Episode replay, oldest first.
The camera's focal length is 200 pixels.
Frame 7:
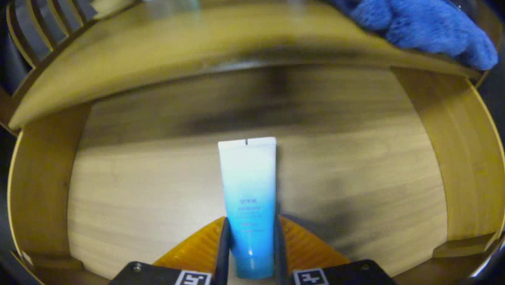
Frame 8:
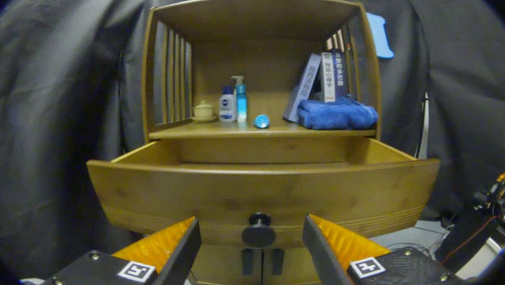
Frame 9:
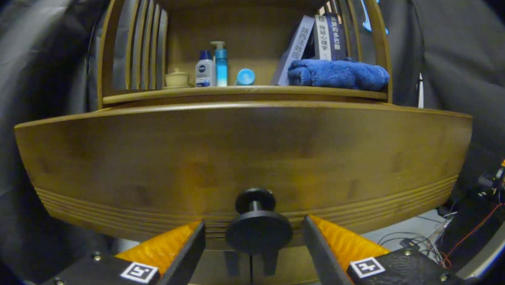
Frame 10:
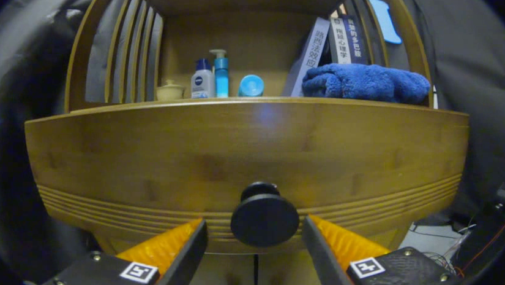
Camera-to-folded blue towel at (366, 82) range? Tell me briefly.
Looks like 20.1 cm.
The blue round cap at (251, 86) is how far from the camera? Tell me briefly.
Estimated at 24.0 cm.
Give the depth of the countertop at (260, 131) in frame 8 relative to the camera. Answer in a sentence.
The countertop at (260, 131) in frame 8 sits about 40.8 cm away.
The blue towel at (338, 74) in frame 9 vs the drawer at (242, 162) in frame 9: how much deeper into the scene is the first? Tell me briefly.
By about 16.5 cm.
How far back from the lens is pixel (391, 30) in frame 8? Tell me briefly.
Maybe 70.9 cm.
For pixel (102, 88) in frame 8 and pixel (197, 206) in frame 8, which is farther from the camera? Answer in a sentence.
Pixel (102, 88) in frame 8 is deeper.
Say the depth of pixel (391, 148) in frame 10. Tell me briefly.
19.4 cm or so.
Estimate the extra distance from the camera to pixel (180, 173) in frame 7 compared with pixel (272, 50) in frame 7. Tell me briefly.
Roughly 8.0 cm.
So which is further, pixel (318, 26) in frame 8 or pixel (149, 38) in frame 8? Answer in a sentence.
Pixel (318, 26) in frame 8 is more distant.
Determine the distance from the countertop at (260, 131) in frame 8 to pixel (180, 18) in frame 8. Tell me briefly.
Around 44.1 cm.
